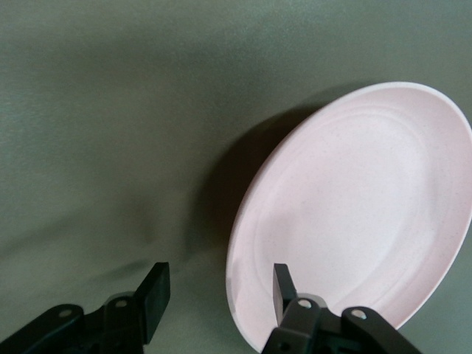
### How much approach distance remains between the fingertips and the pink plate seen at (359, 202) (centimetres)? No need to be exact. Don't use digits.
Four centimetres

### how to center the jaws on the pink plate seen at (359, 202)? left or right, up or down, how much
Answer in centimetres. No need to be exact. Don't use digits.
Ten centimetres right / four centimetres up

